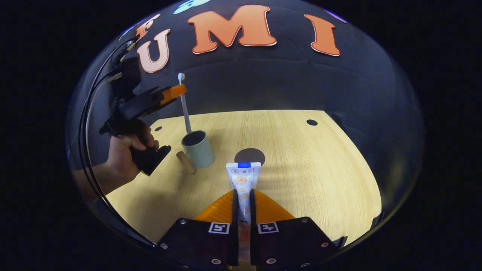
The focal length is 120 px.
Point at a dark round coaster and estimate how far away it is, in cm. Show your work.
Location: (250, 154)
Endpoints: (236, 154), (264, 157)
Span in the image = sqrt((264 - 236)**2 + (157 - 154)**2) = 28 px
True span ~ 8.7 cm
Depth = focal length * true span / span in the image = 120 * 8.7 / 28 = 37.3 cm
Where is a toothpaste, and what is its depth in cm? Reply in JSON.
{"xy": [243, 171], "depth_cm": 15.7}
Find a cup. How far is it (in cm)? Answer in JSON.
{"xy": [201, 154], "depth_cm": 30.7}
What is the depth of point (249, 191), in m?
0.13
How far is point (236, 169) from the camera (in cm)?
15.8
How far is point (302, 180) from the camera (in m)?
0.27
